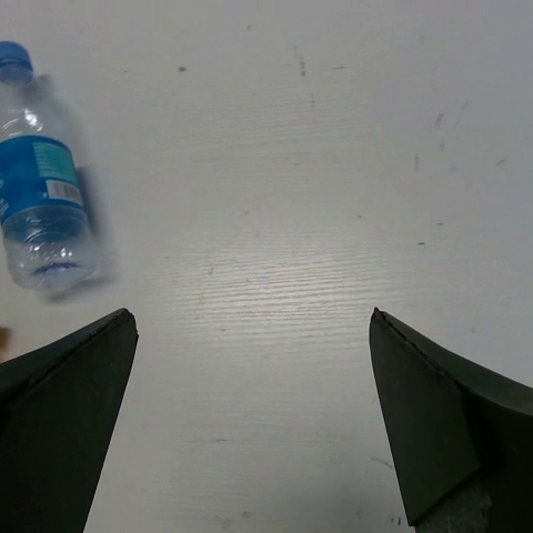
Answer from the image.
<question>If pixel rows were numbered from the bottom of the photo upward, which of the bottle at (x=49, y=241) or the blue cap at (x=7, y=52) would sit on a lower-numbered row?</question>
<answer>the bottle</answer>
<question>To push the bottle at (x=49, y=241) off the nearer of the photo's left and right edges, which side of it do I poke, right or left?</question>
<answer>right</answer>
